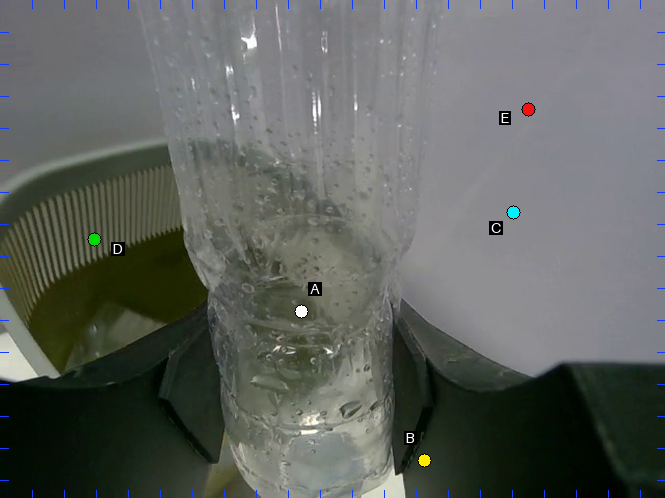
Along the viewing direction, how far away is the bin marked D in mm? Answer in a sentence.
The bin marked D is at a depth of 346 millimeters.

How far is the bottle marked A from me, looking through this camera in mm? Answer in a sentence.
The camera depth at the bottle marked A is 103 millimeters.

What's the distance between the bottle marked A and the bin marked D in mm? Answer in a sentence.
From the bottle marked A to the bin marked D it is 310 millimeters.

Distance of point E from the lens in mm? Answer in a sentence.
The z-distance from the camera to point E is 552 millimeters.

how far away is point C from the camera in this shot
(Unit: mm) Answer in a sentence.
The camera sees point C at a depth of 614 millimeters.

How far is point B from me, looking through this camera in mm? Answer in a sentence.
The distance from the camera to point B is 84 millimeters.

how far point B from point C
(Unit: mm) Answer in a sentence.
A straight line from point B to point C would be 602 millimeters long.

